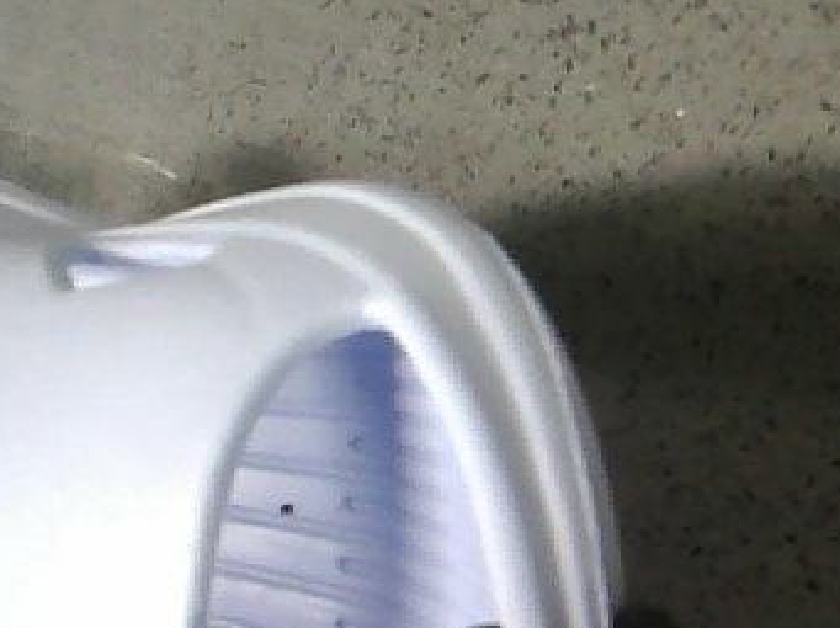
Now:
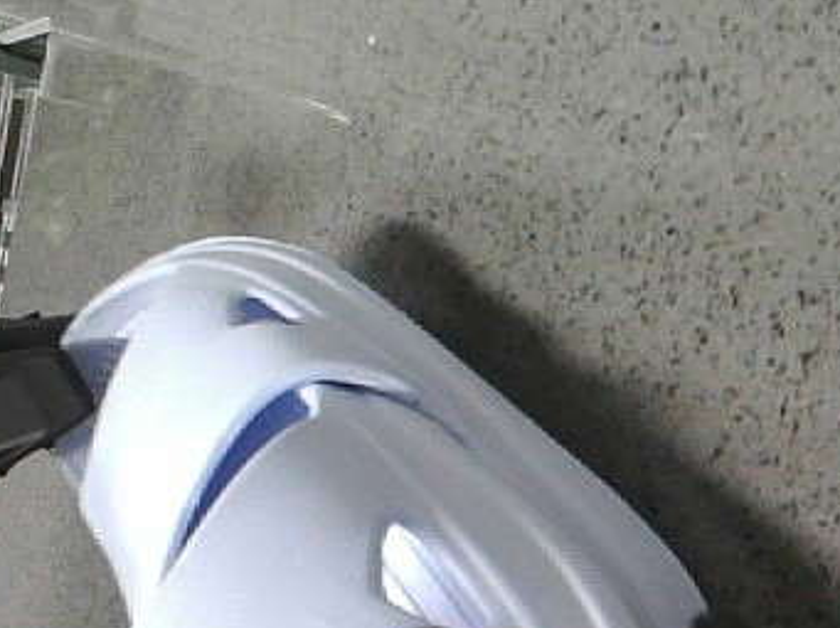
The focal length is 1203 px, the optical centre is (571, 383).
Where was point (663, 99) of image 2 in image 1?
[549, 59]
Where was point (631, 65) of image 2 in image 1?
[513, 30]
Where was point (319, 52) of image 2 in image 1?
[163, 62]
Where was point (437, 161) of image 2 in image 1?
[304, 152]
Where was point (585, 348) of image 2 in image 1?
hidden
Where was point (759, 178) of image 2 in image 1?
[657, 121]
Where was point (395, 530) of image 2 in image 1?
moved
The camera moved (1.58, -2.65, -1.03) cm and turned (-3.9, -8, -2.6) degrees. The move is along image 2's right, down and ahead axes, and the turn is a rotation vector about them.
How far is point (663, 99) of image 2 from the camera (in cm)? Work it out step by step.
Same point in image 1: (549, 59)
Lens distortion: small
Without the rotation = (549, 59) rotated by (3.9, 8, 2.6) degrees = (736, -31)
Shift in y = -31 - 99 = -130 px
Pixels from centre = -31 - 383 = -414 px
Depth = (focal length * move down - pixels from centre * move ahead) / shift = (1203 * (-2.65) - (-414) * (-1.03)) / (-130) = (-3187.95 - 426.42) / (-130) = -3614.37 / (-130) = 27.8 cm
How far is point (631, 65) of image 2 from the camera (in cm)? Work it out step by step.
Same point in image 1: (513, 30)
Lens distortion: small
Without the rotation = (513, 30) rotated by (3.9, 8, 2.6) degrees = (700, -61)
Shift in y = -61 - 65 = -126 px
Pixels from centre = -61 - 383 = -444 px
Depth = (focal length * move down - pixels from centre * move ahead) / shift = (1203 * (-2.65) - (-444) * (-1.03)) / (-126) = (-3187.95 - 457.32) / (-126) = -3645.27 / (-126) = 28.9 cm
